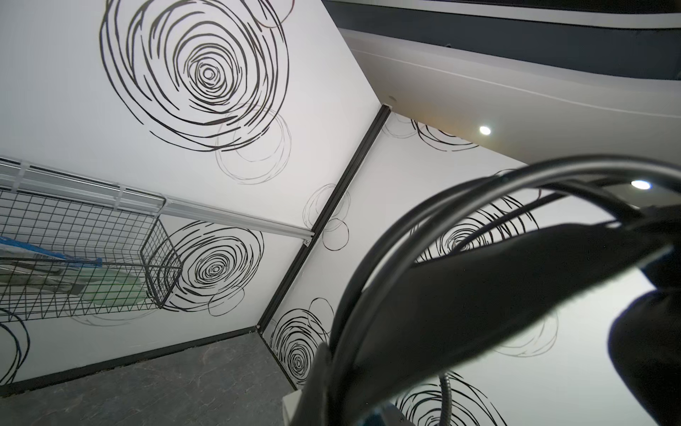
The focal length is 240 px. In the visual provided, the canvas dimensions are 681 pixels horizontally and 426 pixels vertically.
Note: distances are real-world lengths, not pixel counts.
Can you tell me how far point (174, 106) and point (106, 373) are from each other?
0.594 m

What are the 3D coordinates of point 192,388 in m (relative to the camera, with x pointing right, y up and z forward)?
(-0.385, -0.426, 0.629)

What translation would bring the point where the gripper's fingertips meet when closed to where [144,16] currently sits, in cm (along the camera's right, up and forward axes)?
(-29.5, 33.7, 26.9)

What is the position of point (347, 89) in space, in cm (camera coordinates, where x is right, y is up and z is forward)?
(2.8, 35.3, 70.5)

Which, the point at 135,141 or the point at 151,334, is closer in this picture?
the point at 135,141

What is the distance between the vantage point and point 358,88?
0.734 m

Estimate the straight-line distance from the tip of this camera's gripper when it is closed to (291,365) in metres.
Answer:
0.949

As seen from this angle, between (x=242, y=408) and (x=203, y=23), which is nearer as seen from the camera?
(x=203, y=23)

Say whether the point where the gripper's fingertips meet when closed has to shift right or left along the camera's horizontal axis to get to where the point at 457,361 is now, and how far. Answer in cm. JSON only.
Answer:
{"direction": "right", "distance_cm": 3.0}

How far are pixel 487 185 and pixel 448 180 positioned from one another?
2.372 ft

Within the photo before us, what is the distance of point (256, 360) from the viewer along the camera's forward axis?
817mm

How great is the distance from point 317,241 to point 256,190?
1.156 feet

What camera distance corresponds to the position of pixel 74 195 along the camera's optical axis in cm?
38.6

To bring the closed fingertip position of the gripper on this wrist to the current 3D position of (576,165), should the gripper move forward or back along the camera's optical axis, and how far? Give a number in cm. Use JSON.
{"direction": "back", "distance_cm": 2.3}

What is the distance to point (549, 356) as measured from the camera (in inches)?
21.45

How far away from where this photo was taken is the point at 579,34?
5.133ft

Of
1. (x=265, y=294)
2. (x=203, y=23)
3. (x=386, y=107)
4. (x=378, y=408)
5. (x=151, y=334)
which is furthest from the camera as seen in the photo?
(x=265, y=294)

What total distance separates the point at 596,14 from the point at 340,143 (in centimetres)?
158.9

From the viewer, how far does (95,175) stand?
41.4cm

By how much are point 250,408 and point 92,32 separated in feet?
2.707

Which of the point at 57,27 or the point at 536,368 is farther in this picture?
the point at 536,368

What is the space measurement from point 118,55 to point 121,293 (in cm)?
34.2

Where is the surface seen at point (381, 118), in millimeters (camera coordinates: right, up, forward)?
(159, 334, 861)

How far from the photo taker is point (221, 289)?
760mm

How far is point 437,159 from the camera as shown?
2.479ft

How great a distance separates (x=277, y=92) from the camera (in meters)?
0.563

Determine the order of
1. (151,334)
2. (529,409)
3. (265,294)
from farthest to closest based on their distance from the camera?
(265,294) → (151,334) → (529,409)
